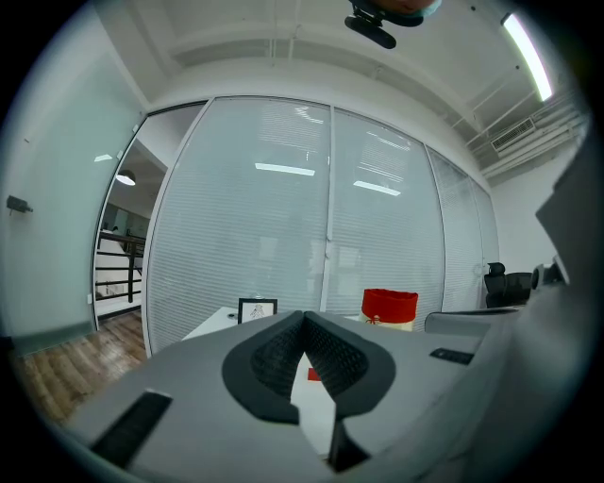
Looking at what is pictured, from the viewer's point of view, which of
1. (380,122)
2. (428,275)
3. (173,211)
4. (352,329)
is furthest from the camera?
(380,122)

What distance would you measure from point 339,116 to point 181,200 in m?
1.326

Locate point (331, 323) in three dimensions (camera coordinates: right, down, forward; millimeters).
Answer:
(19, 51, 78)

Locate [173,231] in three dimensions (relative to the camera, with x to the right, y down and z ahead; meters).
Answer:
(-0.734, -0.046, 0.652)

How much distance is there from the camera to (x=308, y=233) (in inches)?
29.69

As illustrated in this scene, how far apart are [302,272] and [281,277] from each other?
110 millimetres

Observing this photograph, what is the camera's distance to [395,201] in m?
0.869

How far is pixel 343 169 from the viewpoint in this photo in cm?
84.8

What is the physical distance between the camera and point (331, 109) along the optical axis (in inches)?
37.02

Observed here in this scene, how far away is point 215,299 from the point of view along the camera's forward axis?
636 millimetres

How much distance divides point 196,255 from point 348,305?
34.03 inches

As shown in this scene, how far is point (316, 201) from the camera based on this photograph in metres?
0.789

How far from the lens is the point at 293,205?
30.21 inches

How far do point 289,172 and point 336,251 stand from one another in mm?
536

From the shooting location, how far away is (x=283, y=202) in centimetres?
76.3

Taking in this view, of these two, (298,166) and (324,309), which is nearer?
(324,309)

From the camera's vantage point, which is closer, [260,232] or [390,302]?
[390,302]
